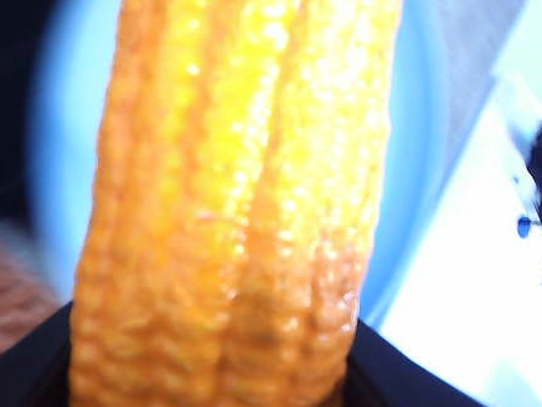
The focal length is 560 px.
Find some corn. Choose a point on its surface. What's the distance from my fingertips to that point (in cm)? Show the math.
Where the fingertips would meet: pixel (206, 293), depth ≈ 12.3 cm
Corn: pixel (242, 169), depth ≈ 7.2 cm
Ahead = object depth - fingertip depth = 7.2 - 12.3 = -5.1 cm
Right of the fingertips ≈ 0.4 cm
Down from the fingertips ≈ -2.8 cm
Straight-line distance = √(ahead² + right² + down²) = √((-5.1)² + 0.4² + (-2.8)²) = 5.8 cm
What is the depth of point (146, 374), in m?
0.07
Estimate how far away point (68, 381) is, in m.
0.09
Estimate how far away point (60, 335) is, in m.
0.10
